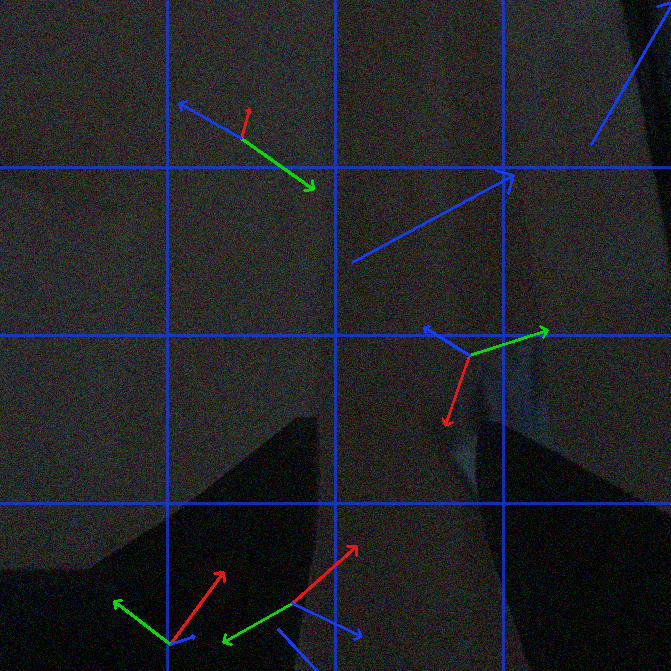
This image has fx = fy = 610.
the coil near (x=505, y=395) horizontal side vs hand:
Right.
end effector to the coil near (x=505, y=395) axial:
77mm.
